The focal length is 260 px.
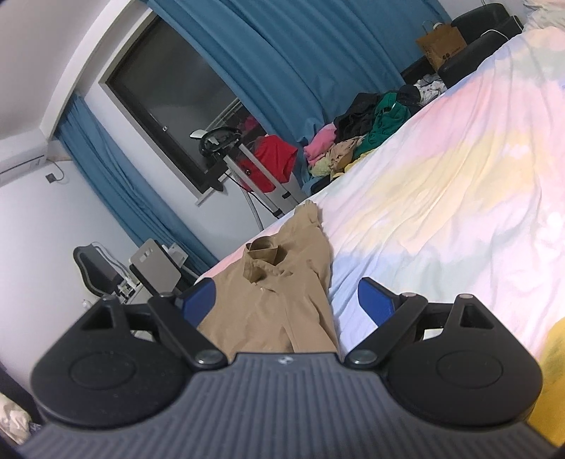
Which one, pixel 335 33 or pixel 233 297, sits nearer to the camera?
pixel 233 297

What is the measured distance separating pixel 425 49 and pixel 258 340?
163.9 cm

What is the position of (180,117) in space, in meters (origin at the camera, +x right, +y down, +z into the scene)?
(-0.839, -0.816, 1.856)

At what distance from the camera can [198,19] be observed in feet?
4.258

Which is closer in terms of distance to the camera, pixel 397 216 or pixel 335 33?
pixel 397 216

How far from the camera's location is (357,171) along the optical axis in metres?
0.647

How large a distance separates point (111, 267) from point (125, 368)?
85.66 inches

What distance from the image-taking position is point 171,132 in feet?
6.273

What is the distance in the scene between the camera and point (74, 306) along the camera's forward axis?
1256mm

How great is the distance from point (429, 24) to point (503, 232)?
1762mm

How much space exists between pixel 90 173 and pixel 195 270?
1.306 metres

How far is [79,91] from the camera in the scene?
5.172 ft

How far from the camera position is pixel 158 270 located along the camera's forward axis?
1.566 meters

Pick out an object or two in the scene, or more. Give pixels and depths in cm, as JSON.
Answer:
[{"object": "curtains", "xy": [300, 53], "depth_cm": 141.6}]

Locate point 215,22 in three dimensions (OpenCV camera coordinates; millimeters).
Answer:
(-466, -1306, 1328)

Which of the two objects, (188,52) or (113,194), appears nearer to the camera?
(188,52)

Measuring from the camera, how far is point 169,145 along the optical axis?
194.6 cm

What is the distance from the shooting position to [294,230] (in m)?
0.583
